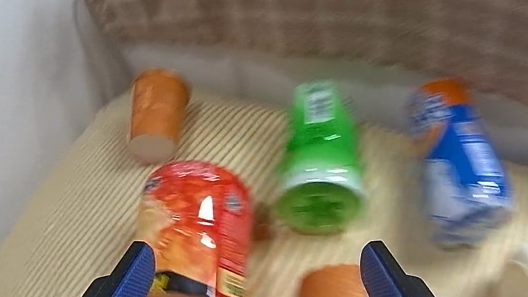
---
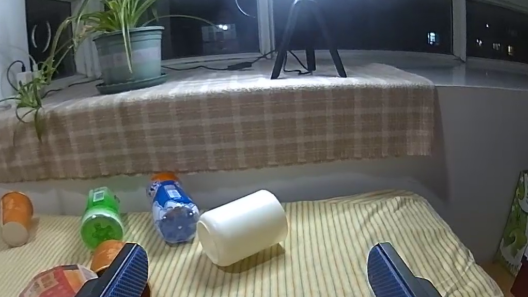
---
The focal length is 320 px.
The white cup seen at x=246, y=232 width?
71 millimeters
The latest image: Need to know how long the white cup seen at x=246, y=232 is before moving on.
112 millimeters
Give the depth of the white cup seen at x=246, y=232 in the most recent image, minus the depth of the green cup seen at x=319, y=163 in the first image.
166 millimeters
